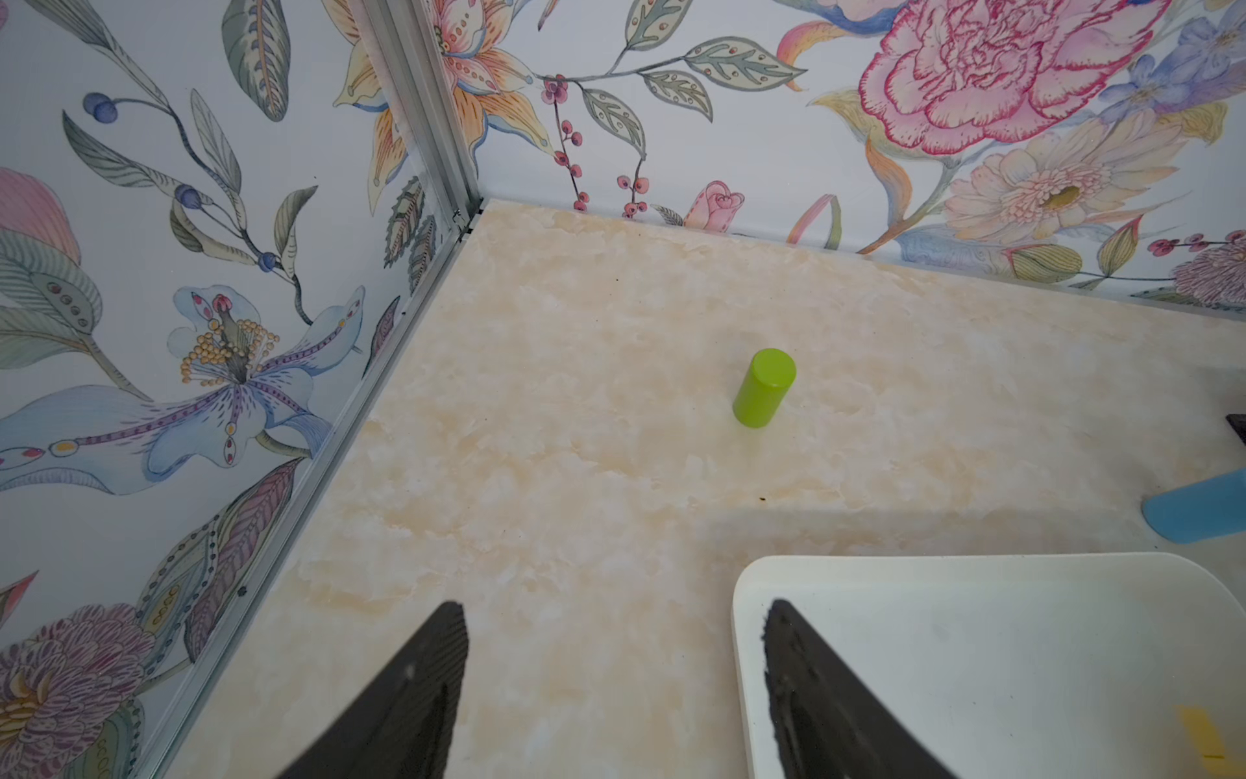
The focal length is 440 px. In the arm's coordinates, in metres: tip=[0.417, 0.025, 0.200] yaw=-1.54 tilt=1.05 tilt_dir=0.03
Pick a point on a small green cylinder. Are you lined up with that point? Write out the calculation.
Small green cylinder: at (772, 369)
Going straight down, the gripper lands at: (618, 665)
Gap right in the image ≈ 0.102 m
Gap up in the image ≈ 0.153 m
Image right, in the arm's axes = (cos(yaw), sin(yaw)) = (cos(-1.54), sin(-1.54)) = (0.031, -1.000)
Image up, in the arm's axes = (-sin(yaw), cos(yaw)) = (1.000, 0.031)
Move = gap right · image right + gap up · image up = 0.102 · (0.031, -1.000) + 0.153 · (1.000, 0.031) = (0.156, -0.097) m
New position = tip + move = (0.417, 0.025) + (0.156, -0.097) = (0.573, -0.072) m
Length of the move = √(0.156² + (-0.097)²) = 0.184 m
Lined up (within 0.02 m)? 0.184 ≥ 0.02, so no
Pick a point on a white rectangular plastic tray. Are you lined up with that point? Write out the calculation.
White rectangular plastic tray: at (1036, 663)
Going straight down, the gripper lands at: (618, 665)
Gap right in the image ≈ 0.241 m
Gap up in the image ≈ -0.001 m
Image right, in the arm's axes = (cos(yaw), sin(yaw)) = (cos(-1.54), sin(-1.54)) = (0.031, -1.000)
Image up, in the arm's axes = (-sin(yaw), cos(yaw)) = (1.000, 0.031)
Move = gap right · image right + gap up · image up = 0.241 · (0.031, -1.000) + (-0.001) · (1.000, 0.031) = (0.006, -0.241) m
New position = tip + move = (0.417, 0.025) + (0.006, -0.241) = (0.423, -0.216) m
Length of the move = √(0.006² + (-0.241)²) = 0.241 m
Lined up (within 0.02 m)? 0.241 ≥ 0.02, so no
